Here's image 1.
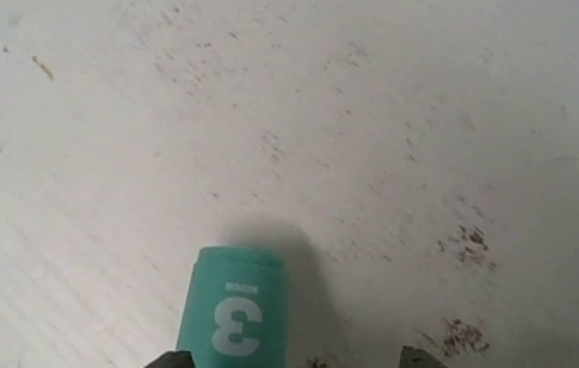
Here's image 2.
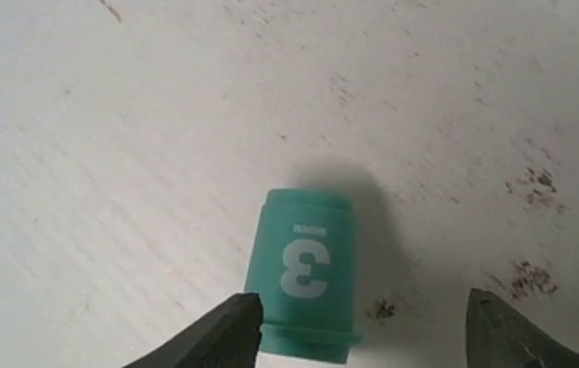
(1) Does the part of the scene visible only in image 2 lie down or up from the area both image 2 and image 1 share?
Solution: Down
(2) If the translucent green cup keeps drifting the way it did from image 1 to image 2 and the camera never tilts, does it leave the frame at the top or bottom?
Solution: Top
